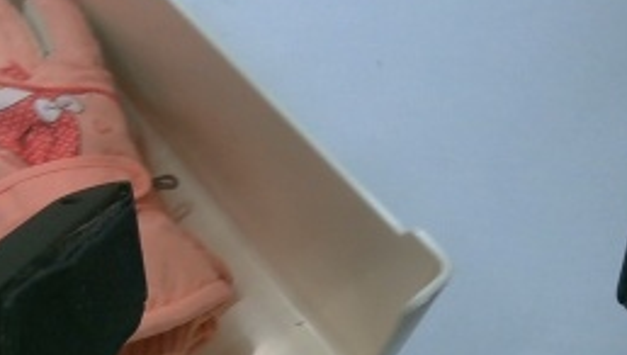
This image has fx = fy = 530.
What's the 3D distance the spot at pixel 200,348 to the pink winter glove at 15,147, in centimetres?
11.5 cm.
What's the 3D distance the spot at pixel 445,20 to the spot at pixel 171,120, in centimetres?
20.4 cm.
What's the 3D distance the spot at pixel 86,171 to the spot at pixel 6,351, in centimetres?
14.7 cm.
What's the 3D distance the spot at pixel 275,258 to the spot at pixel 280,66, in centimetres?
13.9 cm.
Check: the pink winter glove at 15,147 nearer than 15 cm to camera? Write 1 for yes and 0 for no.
0
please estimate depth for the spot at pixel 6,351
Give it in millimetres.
62 mm.
